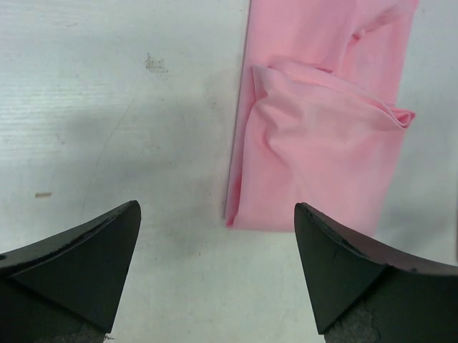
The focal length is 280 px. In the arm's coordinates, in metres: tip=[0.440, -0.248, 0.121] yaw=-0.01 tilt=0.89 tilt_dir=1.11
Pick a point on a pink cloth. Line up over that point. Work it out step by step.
Pink cloth: at (320, 128)
Spot straight below the gripper: (166, 182)
Gap right in the picture ≈ 0.144 m
Gap up in the picture ≈ 0.047 m
Picture right, in the arm's axes = (cos(yaw), sin(yaw)) = (cos(-0.01), sin(-0.01)) = (1.000, -0.010)
Picture up, in the arm's axes = (-sin(yaw), cos(yaw)) = (0.010, 1.000)
Move = gap right · picture right + gap up · picture up = 0.144 · (1.000, -0.010) + 0.047 · (0.010, 1.000) = (0.144, 0.046) m
New position = tip + move = (0.440, -0.248) + (0.144, 0.046) = (0.584, -0.202) m
Distance to move = √(0.144² + 0.046²) = 0.151 m
Lined up before moving (within 0.02 m)? 0.151 ≥ 0.02, so no
